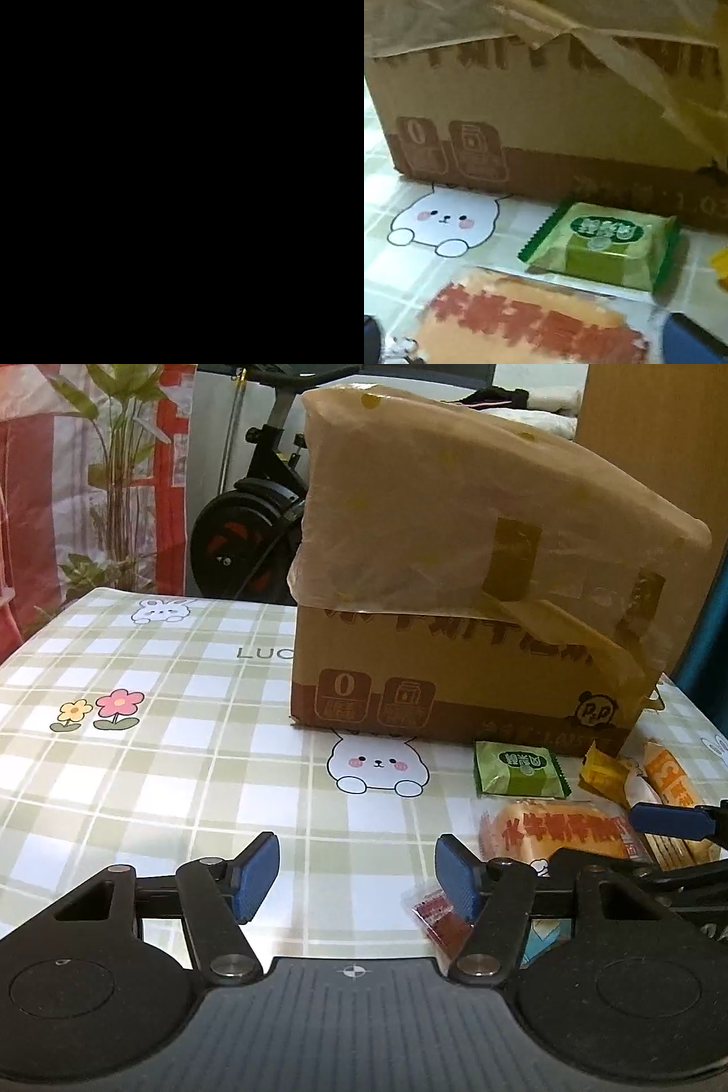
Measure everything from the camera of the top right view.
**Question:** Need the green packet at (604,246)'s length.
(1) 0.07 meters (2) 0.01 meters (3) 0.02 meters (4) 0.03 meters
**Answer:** (1) 0.07 meters

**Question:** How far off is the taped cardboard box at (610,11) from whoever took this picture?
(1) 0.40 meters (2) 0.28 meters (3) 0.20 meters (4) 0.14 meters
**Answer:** (3) 0.20 meters

